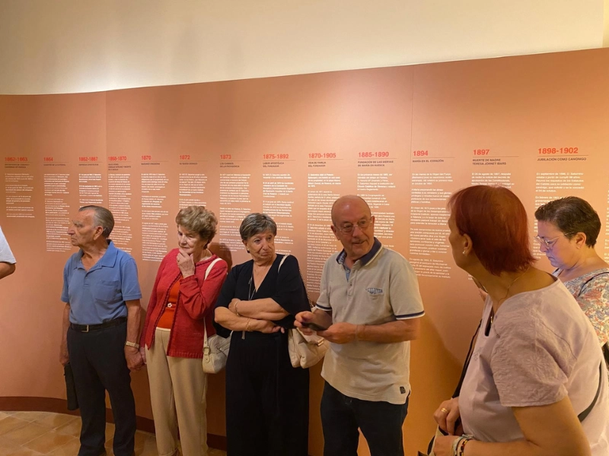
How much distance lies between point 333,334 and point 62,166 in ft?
9.37

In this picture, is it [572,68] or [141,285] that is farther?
[141,285]

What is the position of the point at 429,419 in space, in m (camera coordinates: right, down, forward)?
(0.82, 1.26, 2.63)

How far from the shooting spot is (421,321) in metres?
2.58

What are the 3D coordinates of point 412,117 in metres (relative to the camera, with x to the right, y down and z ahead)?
(0.68, -0.69, 2.51)

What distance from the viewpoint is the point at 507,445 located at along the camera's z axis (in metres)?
0.94

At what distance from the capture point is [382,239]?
2.62 metres

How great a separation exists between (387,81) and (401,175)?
600 mm

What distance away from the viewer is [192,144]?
10.0 feet

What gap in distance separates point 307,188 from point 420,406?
163 cm

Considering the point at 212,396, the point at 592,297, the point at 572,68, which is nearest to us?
the point at 592,297

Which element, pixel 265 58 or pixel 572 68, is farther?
pixel 265 58

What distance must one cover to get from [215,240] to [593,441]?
2504 mm

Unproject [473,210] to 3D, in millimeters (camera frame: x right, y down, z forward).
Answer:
(427, -45, 1015)

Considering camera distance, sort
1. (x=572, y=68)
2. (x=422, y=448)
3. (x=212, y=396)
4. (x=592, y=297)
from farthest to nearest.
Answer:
1. (x=212, y=396)
2. (x=422, y=448)
3. (x=572, y=68)
4. (x=592, y=297)

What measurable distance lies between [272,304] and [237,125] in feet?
4.51

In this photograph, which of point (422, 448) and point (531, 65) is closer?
point (531, 65)

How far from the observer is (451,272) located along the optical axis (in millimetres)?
2480

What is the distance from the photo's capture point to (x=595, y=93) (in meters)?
2.17

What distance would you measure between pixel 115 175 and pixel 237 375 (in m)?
1.96

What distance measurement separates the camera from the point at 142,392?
11.0 ft

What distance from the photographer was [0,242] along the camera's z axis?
9.25 ft

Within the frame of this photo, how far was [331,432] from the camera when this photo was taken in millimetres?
2084
